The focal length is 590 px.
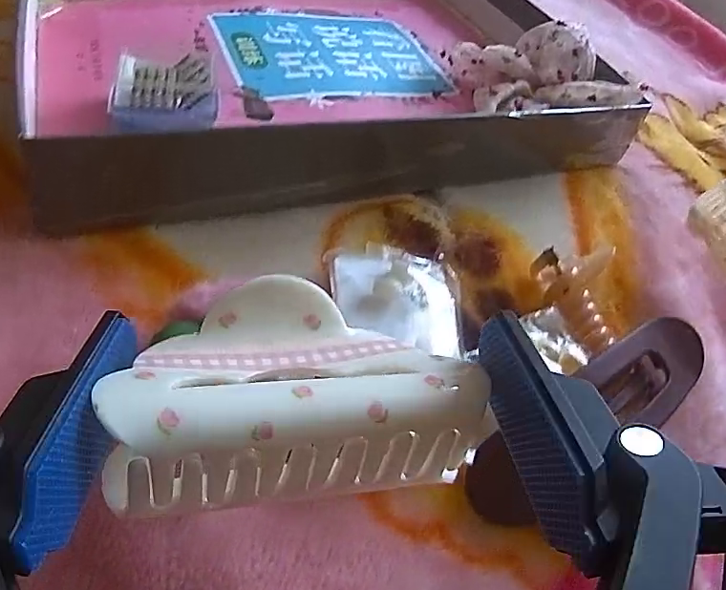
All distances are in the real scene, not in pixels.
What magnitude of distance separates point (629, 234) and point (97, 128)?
248mm

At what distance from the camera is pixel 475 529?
0.530 feet

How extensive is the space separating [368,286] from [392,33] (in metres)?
0.21

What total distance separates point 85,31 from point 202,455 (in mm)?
250

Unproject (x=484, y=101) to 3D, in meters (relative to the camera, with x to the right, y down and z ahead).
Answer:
(0.060, -0.091, 0.270)

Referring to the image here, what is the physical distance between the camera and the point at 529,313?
218mm

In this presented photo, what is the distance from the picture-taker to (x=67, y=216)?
17.2cm

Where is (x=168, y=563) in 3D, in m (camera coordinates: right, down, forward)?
(-0.045, 0.069, 0.130)

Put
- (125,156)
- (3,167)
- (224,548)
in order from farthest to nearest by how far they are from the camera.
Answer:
(3,167)
(125,156)
(224,548)

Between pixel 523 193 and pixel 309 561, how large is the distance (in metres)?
0.19

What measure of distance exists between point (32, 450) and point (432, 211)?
0.19m

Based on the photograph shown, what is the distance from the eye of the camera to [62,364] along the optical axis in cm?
15.0

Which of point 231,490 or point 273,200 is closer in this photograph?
point 231,490

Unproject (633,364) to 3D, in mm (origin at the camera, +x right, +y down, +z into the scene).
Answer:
(92, 27, 187)

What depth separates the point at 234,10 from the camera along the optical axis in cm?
29.8

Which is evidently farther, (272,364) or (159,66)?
(159,66)

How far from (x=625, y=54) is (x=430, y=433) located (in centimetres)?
45.1

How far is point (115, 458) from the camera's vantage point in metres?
0.09

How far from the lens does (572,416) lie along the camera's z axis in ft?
0.28

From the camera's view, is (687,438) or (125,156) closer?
(125,156)

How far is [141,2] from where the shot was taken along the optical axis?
0.929 feet

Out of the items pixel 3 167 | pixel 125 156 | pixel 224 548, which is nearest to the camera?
pixel 224 548

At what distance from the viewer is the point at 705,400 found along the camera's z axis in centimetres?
21.8
